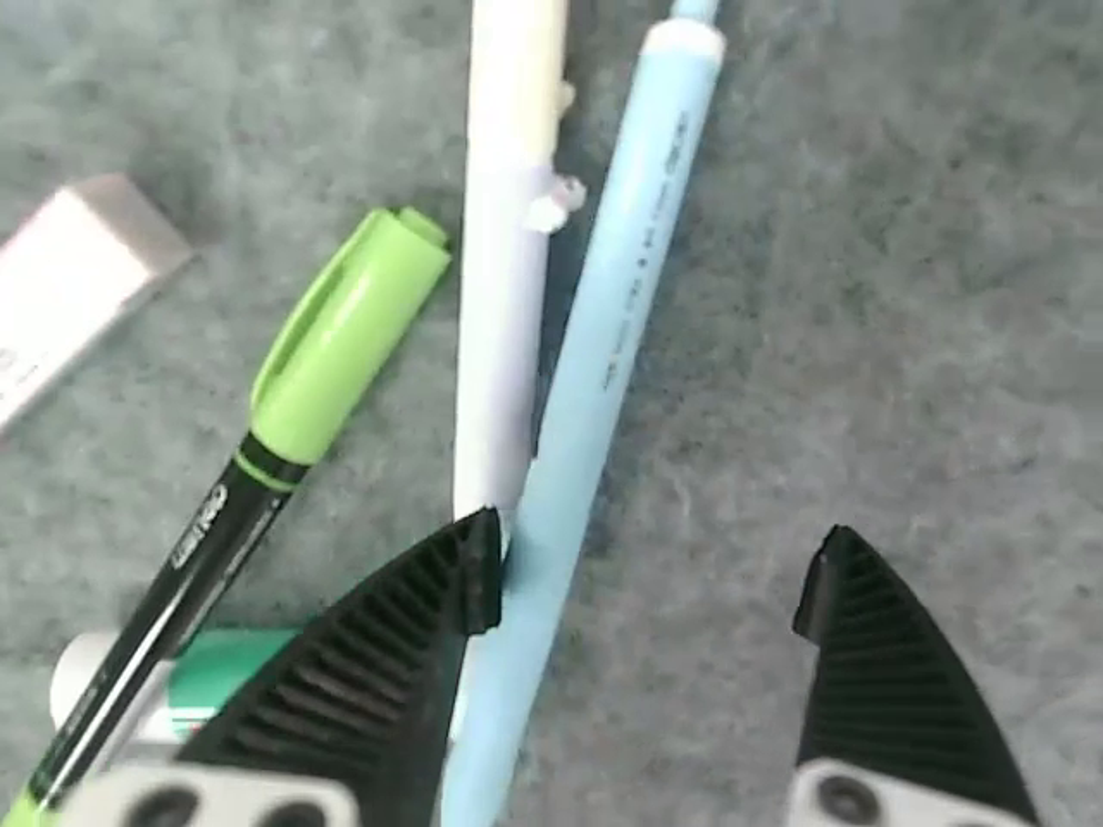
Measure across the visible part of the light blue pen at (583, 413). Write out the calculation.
Actual size: about 1.0 cm
Opposite edges: (547, 403), (615, 423)
Apparent size = sqrt((615 - 547)^2 + (423 - 403)^2) = 71 px
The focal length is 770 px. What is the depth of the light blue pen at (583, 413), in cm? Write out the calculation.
Depth = focal length * actual size / apparent size = 770 * 1.0 / 71 = 10.8 cm
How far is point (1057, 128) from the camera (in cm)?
11.4
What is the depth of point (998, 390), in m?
0.130
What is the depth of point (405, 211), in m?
0.114
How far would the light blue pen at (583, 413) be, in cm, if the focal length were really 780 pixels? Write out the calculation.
Depth = focal length * actual size / apparent size = 780 * 1.0 / 71 = 11.0 cm
